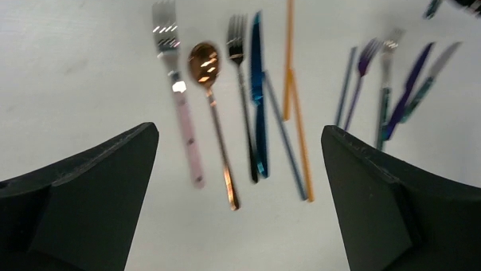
> Estimate the left/right move needed to align the gripper with the copper spoon. Give it in centimeters. No need to be exact.
Left by 5 cm
> What direction, left or right, puts the gripper in line with the blue knife at <257, 69>?
Right
> The pink-handled silver fork at <163, 10> closer than 60 cm to the fingertips? Yes or no?
Yes
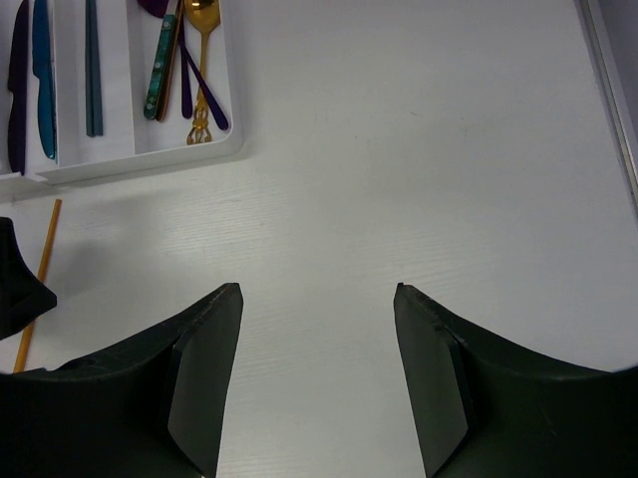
> Estimate the left/right move needed to align the gripper with the white tray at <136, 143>. Give it in centimeters. No need to be exact.
Left by 18 cm
> What direction, left or right, puts the gripper in line with the gold spoon?
Left
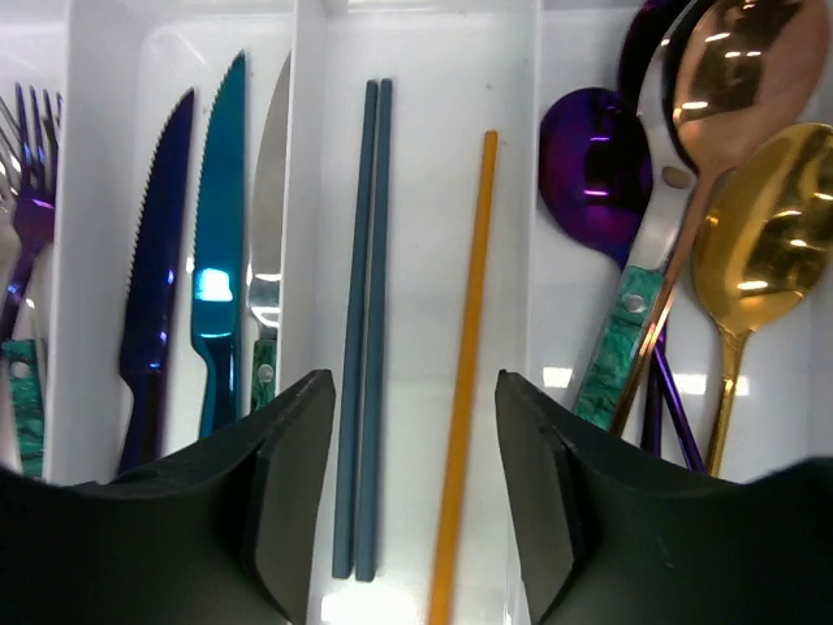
> Estimate the left/right move needed to align the gripper with the gold spoon at <762, 250>. Give it in centimeters. No need to be exact.
Right by 11 cm
> What direction, left or right, puts the gripper in line with the purple spoon at <594, 168>?
Right
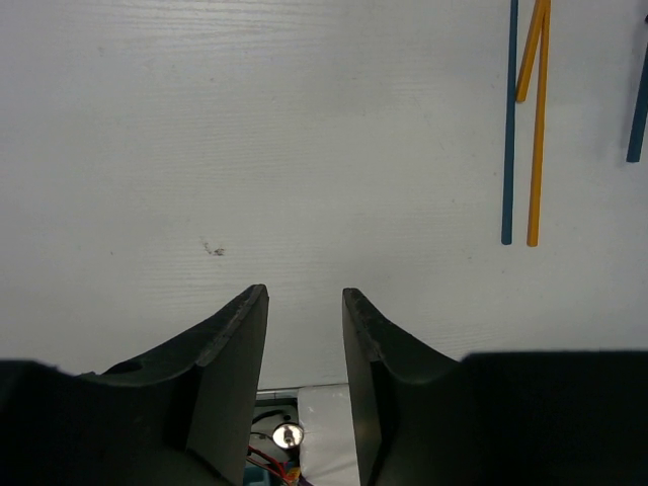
> Estimate the left/right move needed to align the gripper with the slim blue chopstick at <509, 142>. Give it in centimeters. No need to be exact.
Right by 15 cm
